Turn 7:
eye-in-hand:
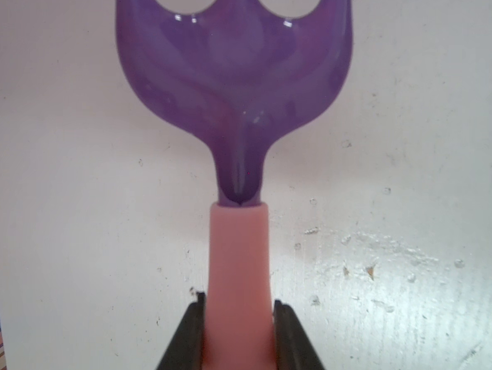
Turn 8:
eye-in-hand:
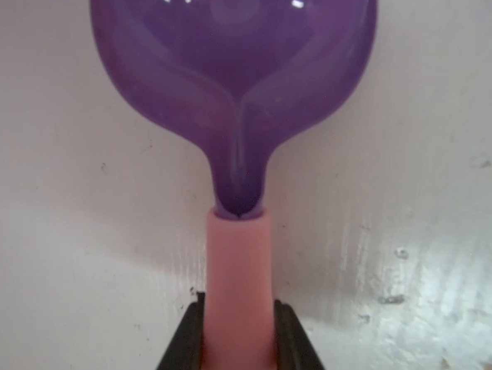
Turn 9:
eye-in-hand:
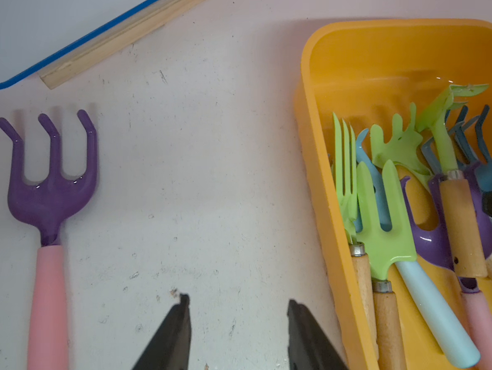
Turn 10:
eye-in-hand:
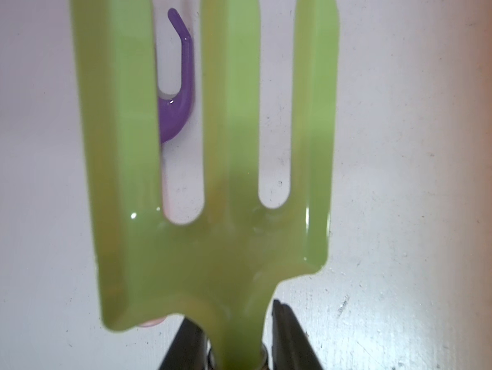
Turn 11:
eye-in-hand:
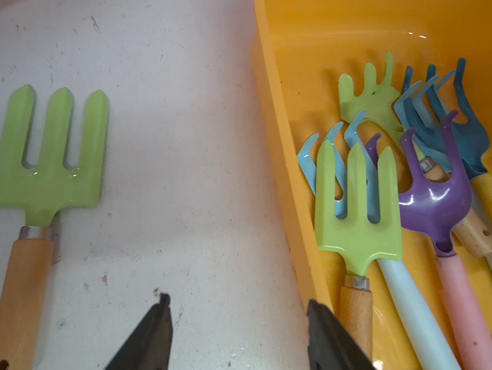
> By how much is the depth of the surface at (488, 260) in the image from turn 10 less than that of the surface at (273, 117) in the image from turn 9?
11.9 cm
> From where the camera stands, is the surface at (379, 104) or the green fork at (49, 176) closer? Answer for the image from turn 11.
the green fork at (49, 176)
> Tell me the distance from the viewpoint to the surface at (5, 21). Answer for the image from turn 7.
18.7 cm
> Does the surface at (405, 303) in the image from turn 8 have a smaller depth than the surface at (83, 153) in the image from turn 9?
yes
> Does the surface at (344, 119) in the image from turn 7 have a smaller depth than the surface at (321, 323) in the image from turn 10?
yes
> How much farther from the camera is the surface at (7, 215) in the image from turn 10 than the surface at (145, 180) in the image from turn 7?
7.0 cm
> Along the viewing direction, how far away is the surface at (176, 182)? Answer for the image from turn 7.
17.4 cm
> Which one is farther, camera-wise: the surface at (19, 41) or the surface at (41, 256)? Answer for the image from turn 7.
the surface at (41, 256)
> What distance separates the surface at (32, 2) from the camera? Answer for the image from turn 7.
17.8 cm
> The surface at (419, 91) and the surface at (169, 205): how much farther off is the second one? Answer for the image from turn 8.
3.1 cm
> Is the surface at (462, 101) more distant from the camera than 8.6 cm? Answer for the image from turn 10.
yes
